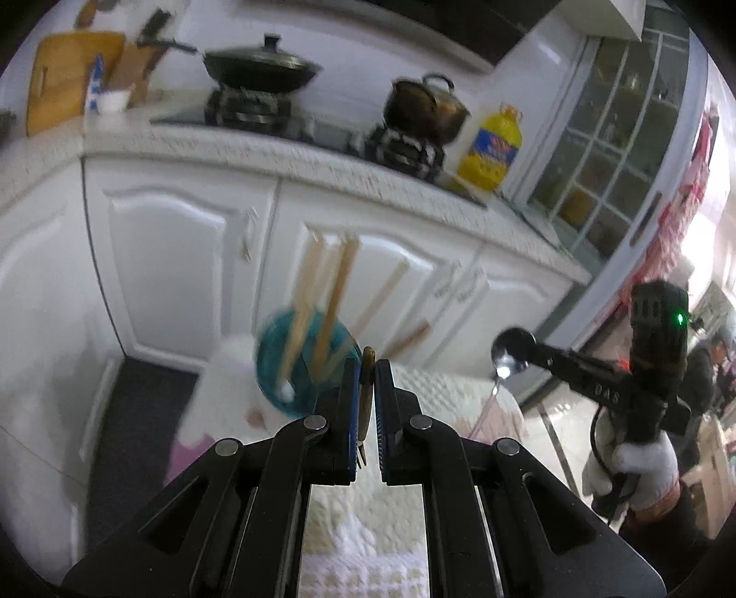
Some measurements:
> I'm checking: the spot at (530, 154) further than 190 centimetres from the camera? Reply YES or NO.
NO
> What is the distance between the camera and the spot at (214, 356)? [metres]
approximately 0.380 metres
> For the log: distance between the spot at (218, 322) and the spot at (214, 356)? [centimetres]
approximately 29.3 centimetres
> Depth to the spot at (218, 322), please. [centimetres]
approximately 63.7 centimetres
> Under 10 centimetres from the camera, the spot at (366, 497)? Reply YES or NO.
NO
